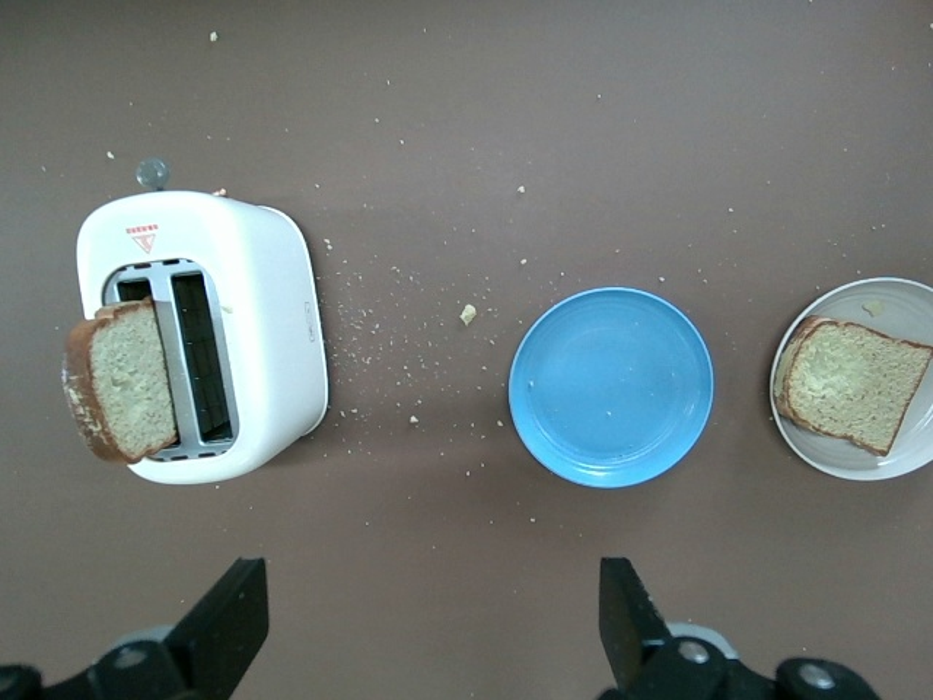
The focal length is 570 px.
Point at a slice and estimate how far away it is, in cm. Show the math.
Pixel: (114, 378)
Endpoints: (101, 309), (132, 463)
Size in pixels = √((132 - 101)² + (463 - 309)²) = 157 px
Actual size ≈ 10.5 cm
Depth = focal length × actual size / size in pixels = 570 × 10.5 / 157 = 38.1 cm
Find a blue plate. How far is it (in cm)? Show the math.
Pixel: (610, 379)
Endpoints: (509, 387), (712, 387)
Size in pixels = 712 - 509 = 203 px
Actual size ≈ 19.6 cm
Depth = focal length × actual size / size in pixels = 570 × 19.6 / 203 = 55.0 cm
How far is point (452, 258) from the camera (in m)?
0.558
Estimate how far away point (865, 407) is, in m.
0.536
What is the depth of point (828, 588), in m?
0.590
